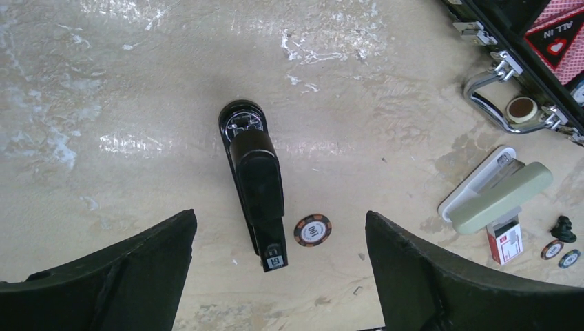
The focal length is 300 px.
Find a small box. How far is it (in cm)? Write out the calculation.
Location: (503, 232)
Edge pixels: (490, 245), (521, 237)
Size in the image = √((521 − 490)² + (245 − 237)²) = 32 px
Real size ≈ 4.4 cm
Distance from the camera = focal length × real size ÷ size in the image = 300 × 4.4 ÷ 32 = 41.2 cm
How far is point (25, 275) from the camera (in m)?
0.24
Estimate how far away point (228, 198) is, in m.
0.26
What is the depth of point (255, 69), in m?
0.22
